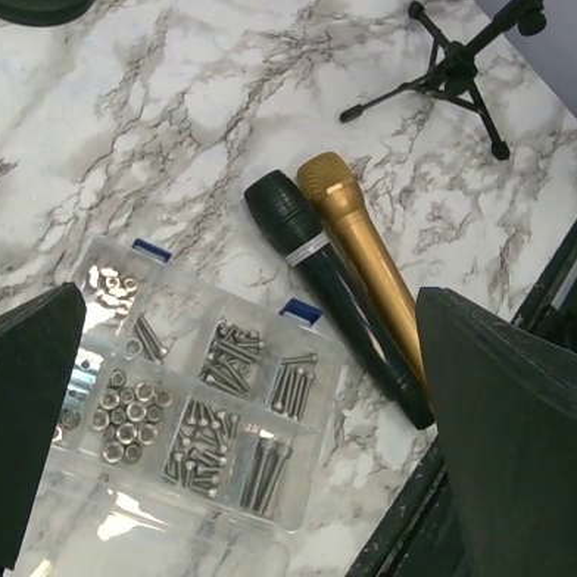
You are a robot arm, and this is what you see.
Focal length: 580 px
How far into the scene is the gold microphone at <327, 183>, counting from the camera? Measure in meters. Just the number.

0.461

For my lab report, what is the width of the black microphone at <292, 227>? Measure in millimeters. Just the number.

35

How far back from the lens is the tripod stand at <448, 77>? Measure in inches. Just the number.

21.8

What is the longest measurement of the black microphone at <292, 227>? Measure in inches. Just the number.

9.1

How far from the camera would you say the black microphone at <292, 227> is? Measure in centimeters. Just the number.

43.9

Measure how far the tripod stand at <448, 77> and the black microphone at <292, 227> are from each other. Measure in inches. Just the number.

9.5

